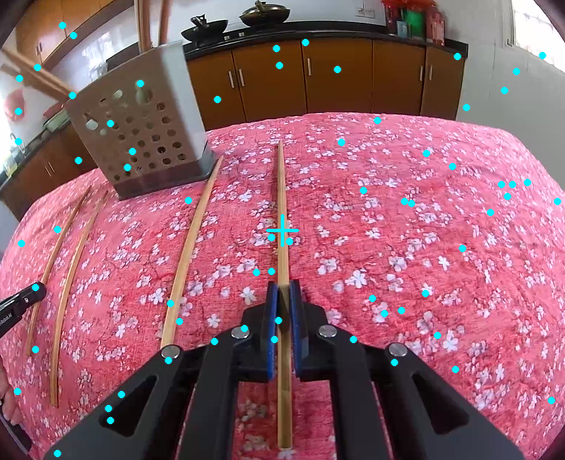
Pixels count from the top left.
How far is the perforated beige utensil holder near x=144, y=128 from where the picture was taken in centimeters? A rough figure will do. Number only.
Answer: 17
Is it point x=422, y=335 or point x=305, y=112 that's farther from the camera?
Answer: point x=305, y=112
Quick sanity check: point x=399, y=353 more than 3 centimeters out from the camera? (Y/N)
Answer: Y
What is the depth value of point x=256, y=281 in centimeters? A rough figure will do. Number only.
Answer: 14
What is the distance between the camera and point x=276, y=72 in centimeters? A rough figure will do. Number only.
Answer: 105
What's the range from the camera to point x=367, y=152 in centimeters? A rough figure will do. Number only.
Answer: 22
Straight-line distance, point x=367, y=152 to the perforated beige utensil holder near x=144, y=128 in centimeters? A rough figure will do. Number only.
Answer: 23
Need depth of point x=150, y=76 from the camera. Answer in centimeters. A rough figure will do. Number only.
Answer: 13
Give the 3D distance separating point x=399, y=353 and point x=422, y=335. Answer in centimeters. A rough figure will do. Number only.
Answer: 6
